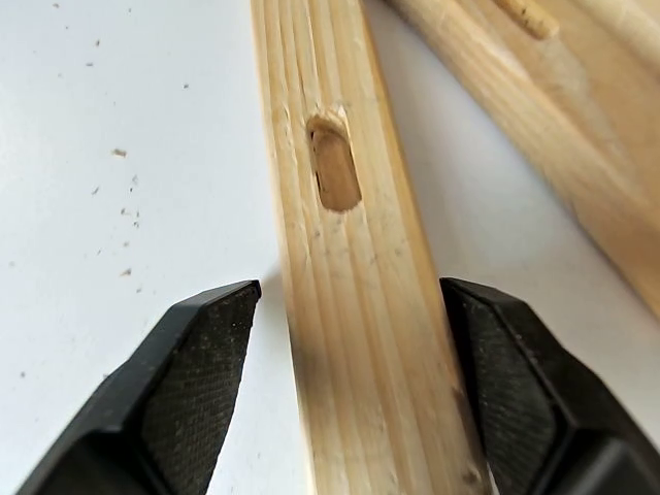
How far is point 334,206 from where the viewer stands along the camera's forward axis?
9.0cm

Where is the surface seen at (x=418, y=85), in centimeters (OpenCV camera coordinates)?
(2.8, -6.7, 11.6)

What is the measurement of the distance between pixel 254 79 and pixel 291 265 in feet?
0.257

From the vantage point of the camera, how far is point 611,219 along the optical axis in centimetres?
8.9

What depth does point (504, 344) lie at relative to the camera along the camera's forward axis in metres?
0.063

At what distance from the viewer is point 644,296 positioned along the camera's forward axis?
8.9cm

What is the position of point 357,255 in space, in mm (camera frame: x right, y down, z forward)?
(4, -3, 83)

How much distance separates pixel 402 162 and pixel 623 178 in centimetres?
5.9

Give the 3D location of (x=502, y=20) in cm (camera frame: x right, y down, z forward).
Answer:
(5.1, -7.8, 9.8)

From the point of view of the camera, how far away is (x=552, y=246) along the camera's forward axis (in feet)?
0.324

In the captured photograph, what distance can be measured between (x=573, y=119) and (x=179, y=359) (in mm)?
118

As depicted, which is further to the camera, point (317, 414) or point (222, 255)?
point (222, 255)

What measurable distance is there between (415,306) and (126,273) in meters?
0.086

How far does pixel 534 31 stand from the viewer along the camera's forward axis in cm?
9.9

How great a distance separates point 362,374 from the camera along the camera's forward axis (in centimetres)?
7.7

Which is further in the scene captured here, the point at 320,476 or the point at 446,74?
the point at 446,74

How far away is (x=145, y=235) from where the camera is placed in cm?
9.9

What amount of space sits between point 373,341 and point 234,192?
6.7 cm

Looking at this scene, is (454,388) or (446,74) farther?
(446,74)

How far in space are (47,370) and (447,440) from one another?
10.8 cm

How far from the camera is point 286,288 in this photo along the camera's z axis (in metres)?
0.085
